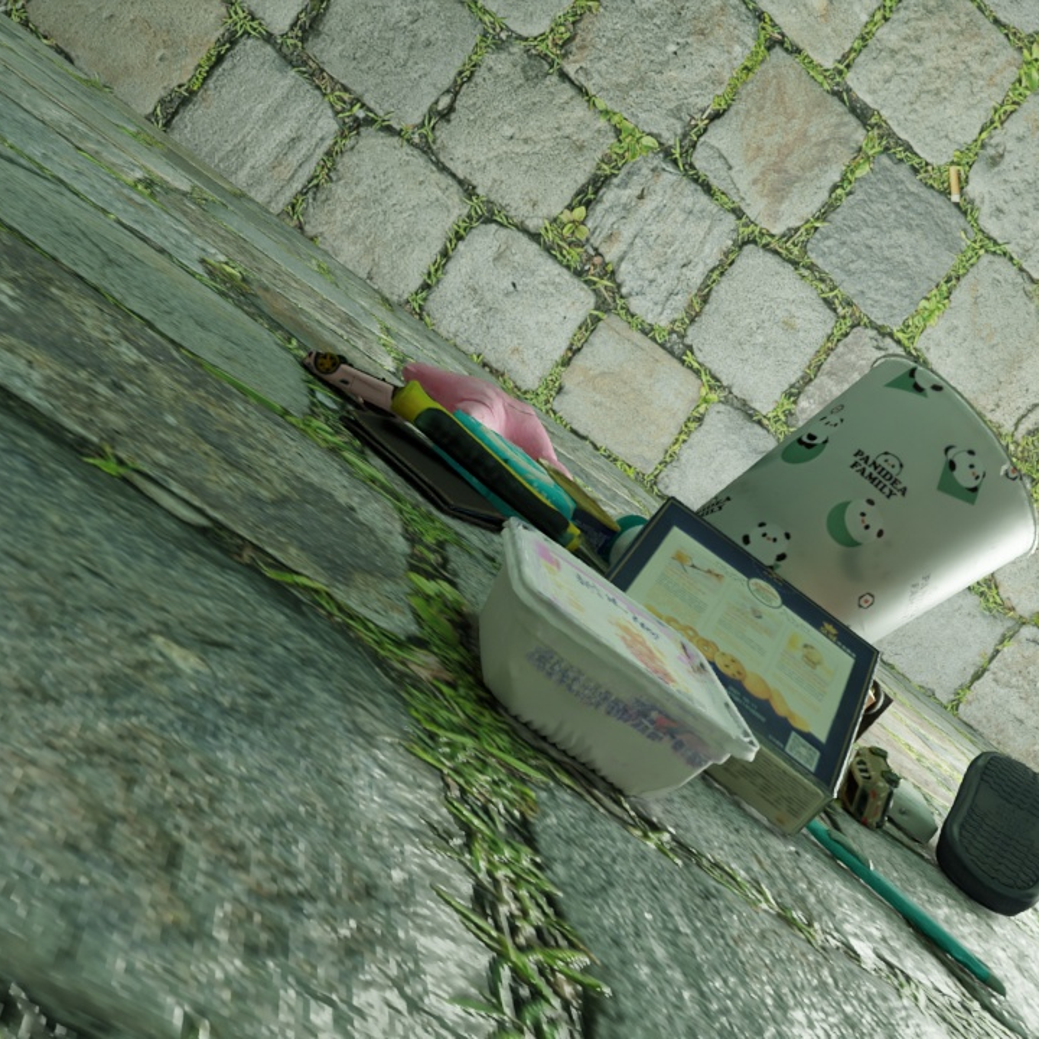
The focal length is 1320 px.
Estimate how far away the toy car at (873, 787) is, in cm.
101.3
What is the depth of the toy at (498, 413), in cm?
136.1
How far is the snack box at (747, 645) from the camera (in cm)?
82.9
